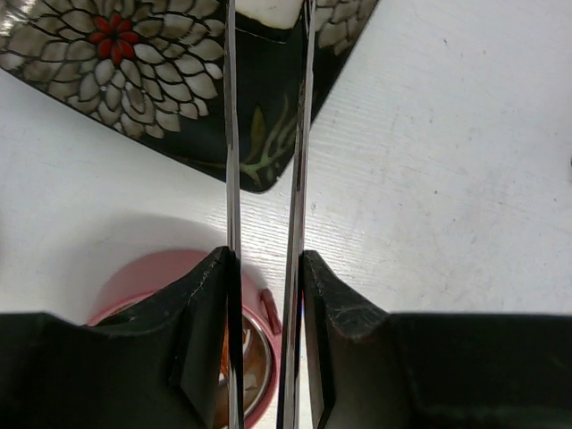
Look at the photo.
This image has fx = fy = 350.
From the lens, the spot at pixel 70,169 is about 24.6 cm away.
The spot at pixel 476,162 lies at roughly 31.1 cm from the camera.
The camera's distance to the spot at pixel 276,357 comes out to 25.0 cm.
The Euclidean distance from the spot at pixel 485,194 to the spot at pixel 276,357 measures 24.0 cm.
